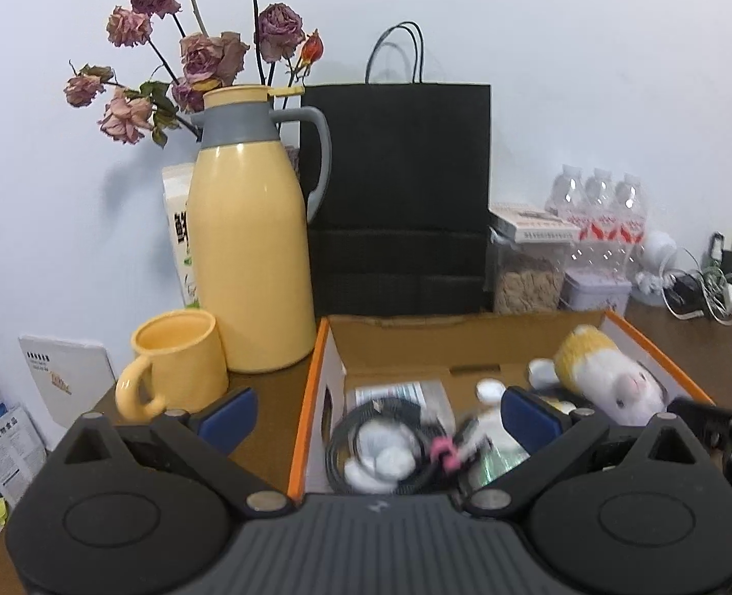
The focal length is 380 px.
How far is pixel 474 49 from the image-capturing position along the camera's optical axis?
48.0 centimetres

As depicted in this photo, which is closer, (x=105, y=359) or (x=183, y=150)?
(x=183, y=150)

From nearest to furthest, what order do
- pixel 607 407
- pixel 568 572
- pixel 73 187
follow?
pixel 568 572 → pixel 607 407 → pixel 73 187

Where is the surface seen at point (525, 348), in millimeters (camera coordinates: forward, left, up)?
(394, -176, -57)

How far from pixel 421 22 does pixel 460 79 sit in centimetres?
11.1

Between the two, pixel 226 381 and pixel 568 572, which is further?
pixel 226 381

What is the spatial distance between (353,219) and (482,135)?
7.86 inches

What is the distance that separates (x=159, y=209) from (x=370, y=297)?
16.76 inches

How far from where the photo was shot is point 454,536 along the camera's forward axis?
0.049 m

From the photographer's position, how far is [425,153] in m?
0.455

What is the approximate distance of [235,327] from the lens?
38.8 cm

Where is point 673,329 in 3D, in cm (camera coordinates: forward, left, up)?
(45.6, -48.1, -5.1)

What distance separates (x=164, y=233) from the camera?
2.068ft

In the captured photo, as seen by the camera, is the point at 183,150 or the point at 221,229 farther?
the point at 183,150

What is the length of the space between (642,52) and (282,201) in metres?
0.660

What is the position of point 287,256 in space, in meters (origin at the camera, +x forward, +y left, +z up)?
(0.393, 0.082, 0.042)

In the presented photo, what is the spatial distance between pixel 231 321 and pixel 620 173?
2.108 feet

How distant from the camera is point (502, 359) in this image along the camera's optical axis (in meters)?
0.399

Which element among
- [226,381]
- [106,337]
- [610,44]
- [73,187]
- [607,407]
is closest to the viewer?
[607,407]

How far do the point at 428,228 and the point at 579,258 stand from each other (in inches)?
10.58

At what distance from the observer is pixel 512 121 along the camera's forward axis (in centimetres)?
52.0

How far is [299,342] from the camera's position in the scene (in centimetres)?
42.8

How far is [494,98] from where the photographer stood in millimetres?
508
